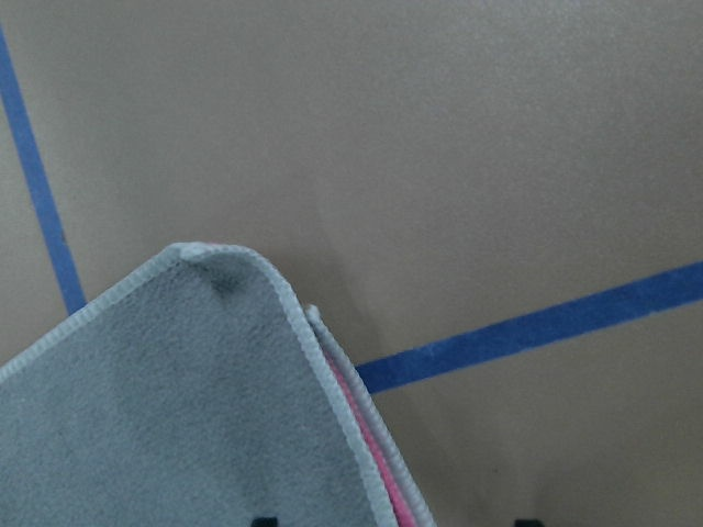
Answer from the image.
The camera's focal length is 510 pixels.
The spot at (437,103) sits 0.155 m from the camera.
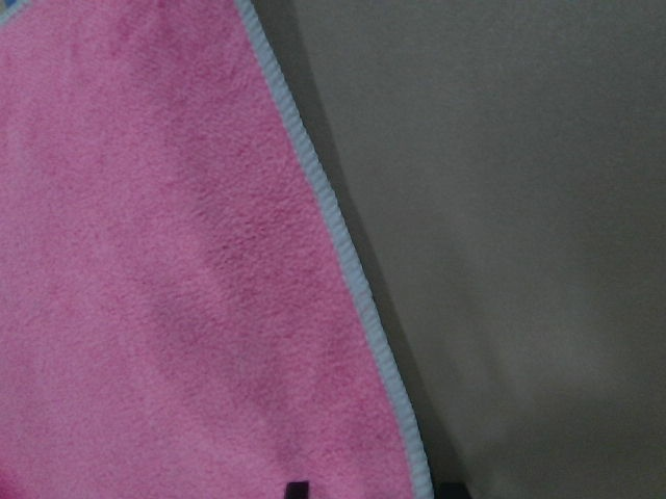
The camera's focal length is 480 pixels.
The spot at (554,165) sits 0.129 m from the camera.
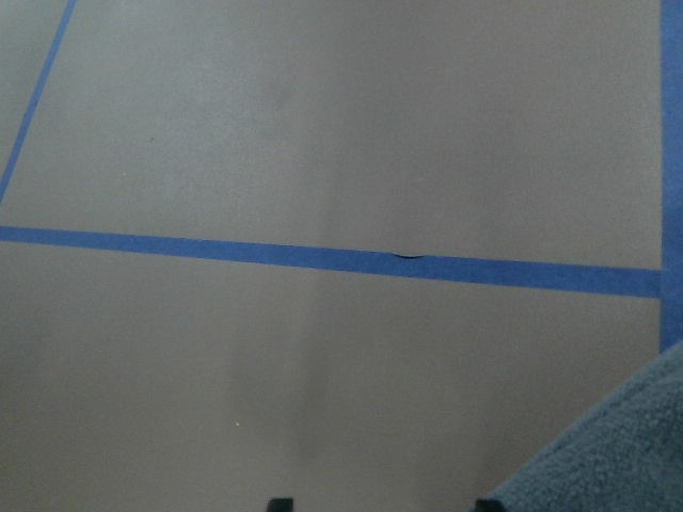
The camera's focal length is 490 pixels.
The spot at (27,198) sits 0.329 m from the camera.
